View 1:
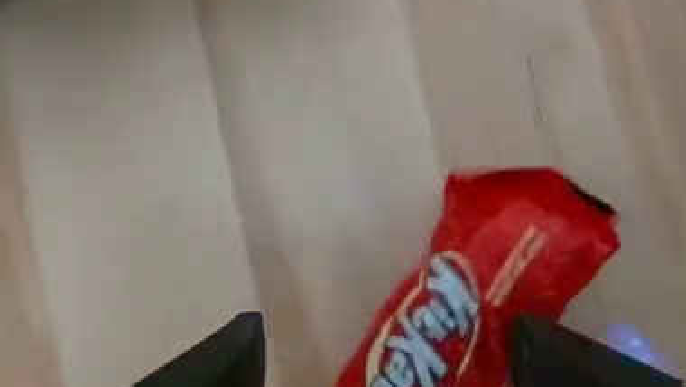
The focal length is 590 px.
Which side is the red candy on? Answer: right
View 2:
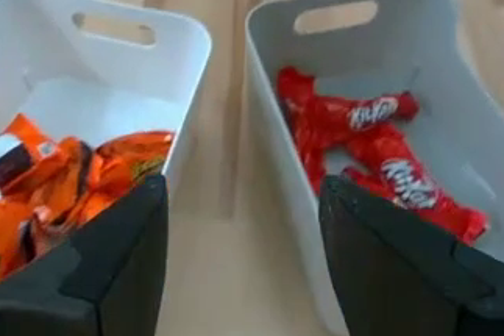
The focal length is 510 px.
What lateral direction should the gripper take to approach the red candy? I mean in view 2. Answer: right
